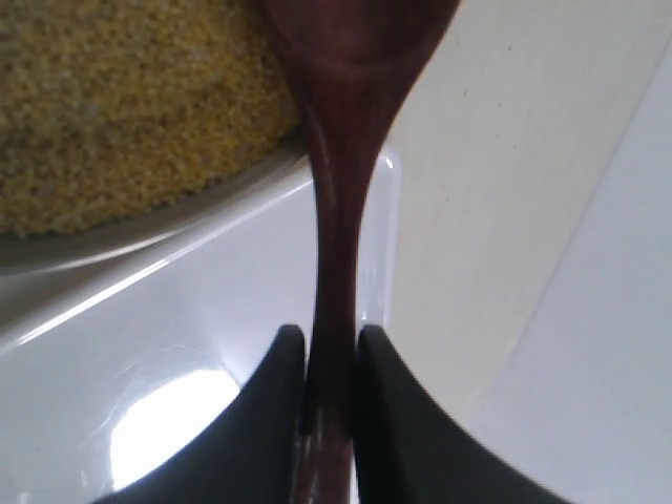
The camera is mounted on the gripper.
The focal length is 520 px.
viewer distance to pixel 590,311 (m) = 0.569
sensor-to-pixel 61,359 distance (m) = 0.196
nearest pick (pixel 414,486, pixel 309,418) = pixel 414,486
